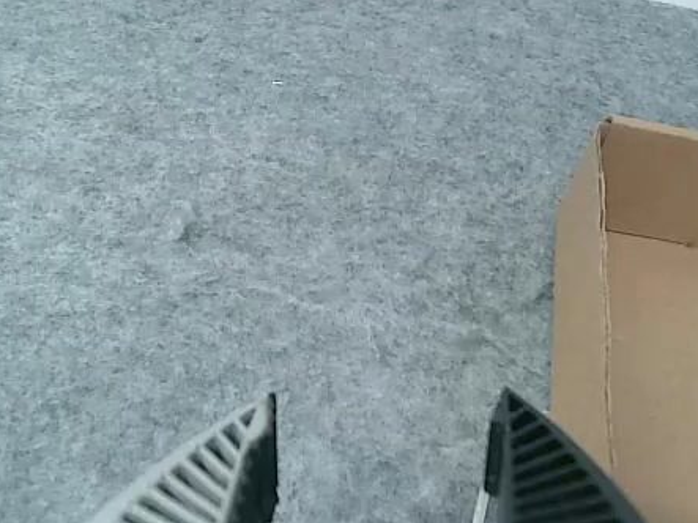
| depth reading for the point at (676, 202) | 12.7 in |
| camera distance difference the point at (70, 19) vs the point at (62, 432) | 5.8 in |
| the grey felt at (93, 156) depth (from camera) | 13.9 in |
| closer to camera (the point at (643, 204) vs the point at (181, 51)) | The point at (643, 204) |
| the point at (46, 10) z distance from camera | 16.4 in |
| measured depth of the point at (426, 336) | 12.0 in |
